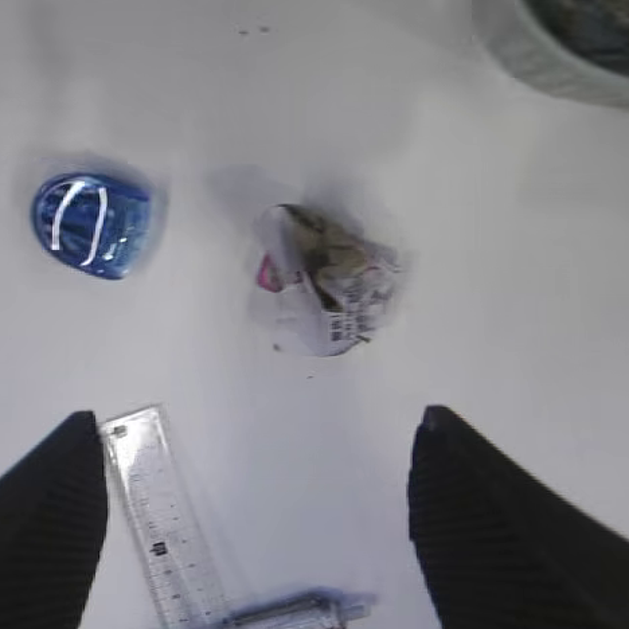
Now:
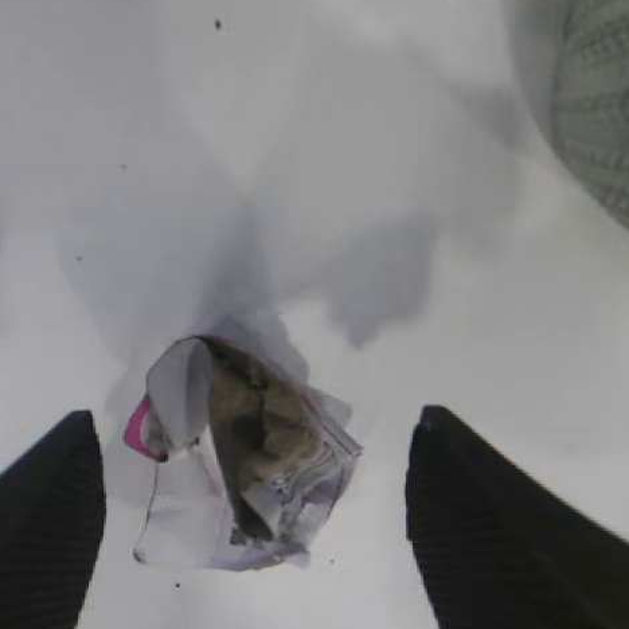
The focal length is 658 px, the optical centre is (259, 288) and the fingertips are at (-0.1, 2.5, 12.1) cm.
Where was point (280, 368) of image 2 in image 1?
[339, 225]
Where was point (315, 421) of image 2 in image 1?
[362, 248]
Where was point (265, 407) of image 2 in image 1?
[327, 243]
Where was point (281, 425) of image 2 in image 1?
[337, 249]
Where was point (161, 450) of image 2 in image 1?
[278, 286]
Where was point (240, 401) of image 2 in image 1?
[311, 236]
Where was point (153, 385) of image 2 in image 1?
[266, 242]
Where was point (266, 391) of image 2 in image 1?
[326, 232]
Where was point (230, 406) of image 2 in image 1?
[306, 240]
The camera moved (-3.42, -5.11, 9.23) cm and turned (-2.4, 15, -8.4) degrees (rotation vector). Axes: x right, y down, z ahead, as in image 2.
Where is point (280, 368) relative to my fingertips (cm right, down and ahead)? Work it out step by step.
Match in image 1: (339, 225)
Lens distortion: small
With the camera's turn undone = (339, 225) rotated by (2.4, -15, 8.4) degrees = (177, 197)
Parallax in y = 197 - 368 = -171 px
Pixels from centre = 197 - 288 = -91 px
Depth = (focal length * move down - pixels from centre * move ahead) / parallax = (658 * (-5.11) - (-91) * 9.23) / (-171) = (-3362.38 - (-839.93)) / (-171) = -2522.45 / (-171) = 14.8 cm
Right of the camera = (x - centre x) * depth / focal length = (280 - 259) * 14.8 / 658 = 0.5 cm
Down from the camera = (y - centre y) * depth / focal length = (368 - 288) * 14.8 / 658 = 1.8 cm
Offset = (right, down, depth) - fingertips = (0.5, 1.8, 14.8) - (-0.1, 2.5, 12.1) = (0.6, -0.7, 2.7) cm
Would closing now pinch that exact spot? no
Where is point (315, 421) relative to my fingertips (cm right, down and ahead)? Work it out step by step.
Match in image 1: (362, 248)
Lens distortion: small
With the camera's turn undone = (362, 248) rotated by (2.4, -15, 8.4) degrees = (196, 223)
Parallax in y = 223 - 421 = -198 px
Pixels from centre = 223 - 288 = -65 px
Depth = (focal length * move down - pixels from centre * move ahead) / parallax = (658 * (-5.11) - (-65) * 9.23) / (-198) = (-3362.38 - (-599.95)) / (-198) = -2762.43 / (-198) = 14.0 cm
Right of the camera = (x - centre x) * depth / focal length = (315 - 259) * 14.0 / 658 = 1.2 cm
Down from the camera = (y - centre y) * depth / focal length = (421 - 288) * 14.0 / 658 = 2.8 cm
Offset = (right, down, depth) - fingertips = (1.2, 2.8, 14.0) - (-0.1, 2.5, 12.1) = (1.3, 0.3, 1.9) cm
Would closing now pinch that exact spot? maybe
